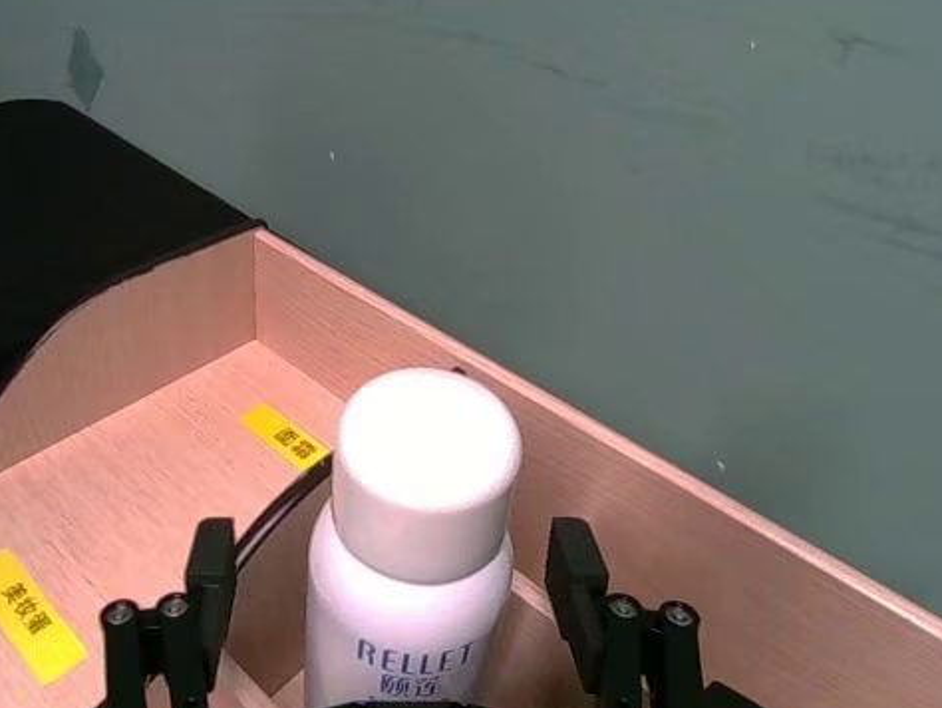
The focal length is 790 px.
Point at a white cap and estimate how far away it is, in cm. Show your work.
Position in the image: (430, 440)
Endpoints: (402, 580), (444, 371)
Span in the image = √((444 − 402)² + (580 − 371)²) = 213 px
Physical span ≈ 4.1 cm
Distance from the camera = focal length × physical span ÷ span in the image = 790 × 4.1 ÷ 213 = 15.2 cm
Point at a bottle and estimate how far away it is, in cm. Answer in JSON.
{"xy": [408, 545], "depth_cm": 14.3}
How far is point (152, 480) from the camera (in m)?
0.272
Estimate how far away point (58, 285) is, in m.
0.516
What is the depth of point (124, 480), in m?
0.271
